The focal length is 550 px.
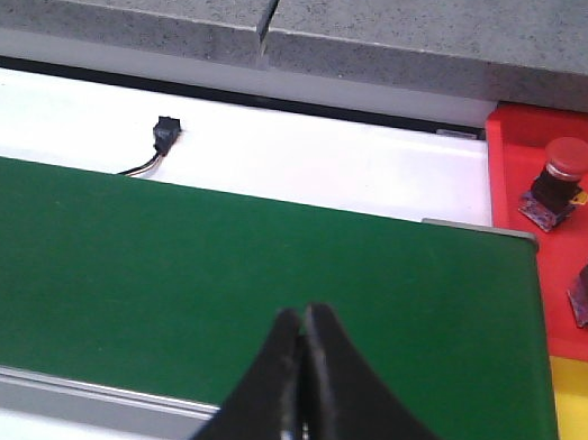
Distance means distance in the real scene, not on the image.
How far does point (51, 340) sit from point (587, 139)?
0.471 m

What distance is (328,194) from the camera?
0.489 m

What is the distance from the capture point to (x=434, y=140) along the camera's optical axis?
1.762 ft

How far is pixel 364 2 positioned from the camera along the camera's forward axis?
1.683 feet

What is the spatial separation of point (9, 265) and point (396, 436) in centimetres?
33.8

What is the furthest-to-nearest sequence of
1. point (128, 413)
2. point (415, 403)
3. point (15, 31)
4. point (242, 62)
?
1. point (15, 31)
2. point (242, 62)
3. point (128, 413)
4. point (415, 403)

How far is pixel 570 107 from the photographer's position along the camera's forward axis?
0.480 m

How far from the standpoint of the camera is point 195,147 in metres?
0.521

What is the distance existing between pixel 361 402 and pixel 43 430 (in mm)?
345

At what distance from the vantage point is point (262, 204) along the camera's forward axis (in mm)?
385

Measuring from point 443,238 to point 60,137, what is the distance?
366 millimetres

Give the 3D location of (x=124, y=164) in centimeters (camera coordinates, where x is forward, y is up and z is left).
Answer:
(50.5, 5.1, 15.4)

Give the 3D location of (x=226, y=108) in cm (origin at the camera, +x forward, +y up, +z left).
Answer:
(55.8, 11.3, 6.8)

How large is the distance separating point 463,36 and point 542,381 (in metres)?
0.302

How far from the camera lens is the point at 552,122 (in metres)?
0.502

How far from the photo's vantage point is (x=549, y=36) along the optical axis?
19.11 inches

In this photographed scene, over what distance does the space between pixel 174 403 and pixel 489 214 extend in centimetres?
30.9

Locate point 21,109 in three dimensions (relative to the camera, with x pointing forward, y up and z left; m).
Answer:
(0.548, 0.109, 0.267)

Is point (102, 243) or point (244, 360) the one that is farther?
point (102, 243)

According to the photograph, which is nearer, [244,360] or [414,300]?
[244,360]

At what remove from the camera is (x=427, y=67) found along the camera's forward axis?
0.476 meters

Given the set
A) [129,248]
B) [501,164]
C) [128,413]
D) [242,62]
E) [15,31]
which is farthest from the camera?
[15,31]
